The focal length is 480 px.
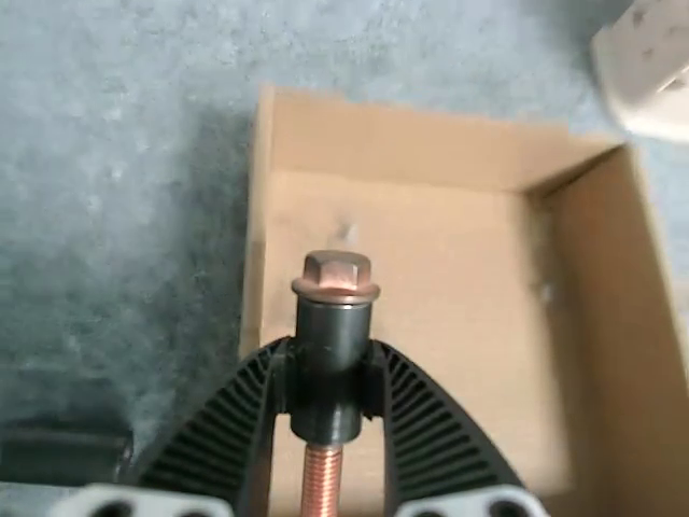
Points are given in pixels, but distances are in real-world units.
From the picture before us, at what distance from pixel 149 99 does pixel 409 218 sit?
12.8cm

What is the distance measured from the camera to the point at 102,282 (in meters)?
0.184

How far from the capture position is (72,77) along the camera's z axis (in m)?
0.210

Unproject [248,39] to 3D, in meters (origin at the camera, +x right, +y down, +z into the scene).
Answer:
(-0.054, -0.109, 0.241)

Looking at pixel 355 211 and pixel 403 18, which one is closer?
pixel 355 211

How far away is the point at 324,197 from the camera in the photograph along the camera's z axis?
0.219 meters

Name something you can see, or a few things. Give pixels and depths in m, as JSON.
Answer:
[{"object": "bolt", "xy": [335, 277], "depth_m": 0.109}, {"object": "box", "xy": [432, 140], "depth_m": 0.199}]

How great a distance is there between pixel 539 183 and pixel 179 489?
0.209 metres

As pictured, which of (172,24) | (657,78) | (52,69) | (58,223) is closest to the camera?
(58,223)

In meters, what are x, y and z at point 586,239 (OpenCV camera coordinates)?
(0.102, -0.009, 0.216)

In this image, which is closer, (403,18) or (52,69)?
(52,69)

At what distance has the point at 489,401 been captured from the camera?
0.679 feet

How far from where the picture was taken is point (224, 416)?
0.092 m

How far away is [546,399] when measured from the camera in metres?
0.214

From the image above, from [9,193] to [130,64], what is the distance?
0.077 m

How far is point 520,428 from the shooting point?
20.6cm

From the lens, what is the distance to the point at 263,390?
3.94 inches
